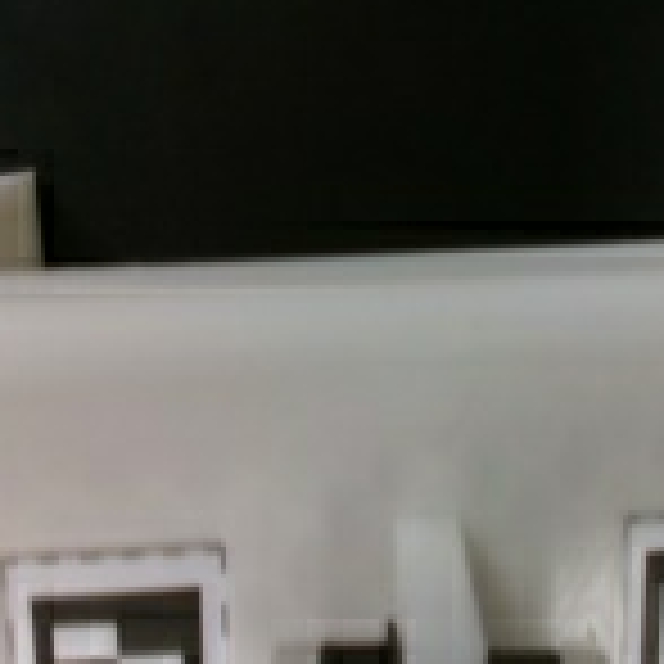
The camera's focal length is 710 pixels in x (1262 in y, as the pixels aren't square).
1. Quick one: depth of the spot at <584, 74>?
~14.2 cm
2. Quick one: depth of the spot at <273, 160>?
~14.4 cm
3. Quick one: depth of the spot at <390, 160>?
~14.4 cm
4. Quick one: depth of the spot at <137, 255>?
~14.6 cm
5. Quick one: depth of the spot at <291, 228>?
~14.5 cm
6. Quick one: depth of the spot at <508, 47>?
~14.1 cm
